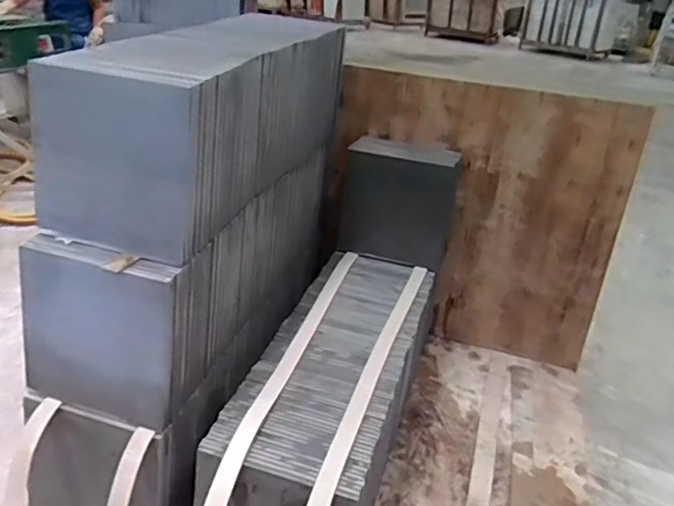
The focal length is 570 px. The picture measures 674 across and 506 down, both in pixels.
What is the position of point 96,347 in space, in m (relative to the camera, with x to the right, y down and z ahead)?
(-0.479, 0.187, 1.135)

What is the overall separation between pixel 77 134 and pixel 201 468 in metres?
0.683

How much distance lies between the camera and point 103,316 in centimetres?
110.6

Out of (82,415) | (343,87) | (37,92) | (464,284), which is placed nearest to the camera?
(37,92)

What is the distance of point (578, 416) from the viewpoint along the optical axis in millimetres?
2292

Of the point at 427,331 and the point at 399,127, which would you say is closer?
the point at 399,127

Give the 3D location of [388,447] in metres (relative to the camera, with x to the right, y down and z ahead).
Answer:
(0.161, 0.603, 1.752)

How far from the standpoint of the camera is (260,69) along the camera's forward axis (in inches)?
49.93

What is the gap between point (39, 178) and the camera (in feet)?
3.566

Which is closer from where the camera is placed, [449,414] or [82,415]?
[82,415]

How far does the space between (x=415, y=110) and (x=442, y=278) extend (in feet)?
2.638

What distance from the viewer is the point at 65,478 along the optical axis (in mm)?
1253

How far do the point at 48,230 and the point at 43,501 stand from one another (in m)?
0.618

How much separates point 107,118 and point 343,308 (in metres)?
0.945

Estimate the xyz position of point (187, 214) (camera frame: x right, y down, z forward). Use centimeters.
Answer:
(-28.0, -7.2, 106.7)

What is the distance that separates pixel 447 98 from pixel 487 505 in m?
1.321

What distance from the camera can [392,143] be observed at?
2.150 m

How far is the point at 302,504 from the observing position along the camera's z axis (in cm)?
110.8

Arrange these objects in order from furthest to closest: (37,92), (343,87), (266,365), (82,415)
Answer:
(343,87) > (266,365) > (82,415) > (37,92)

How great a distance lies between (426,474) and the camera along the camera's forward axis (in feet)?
5.607

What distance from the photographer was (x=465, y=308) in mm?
2531

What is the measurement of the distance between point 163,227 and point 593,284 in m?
1.991

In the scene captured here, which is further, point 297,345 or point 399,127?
point 399,127
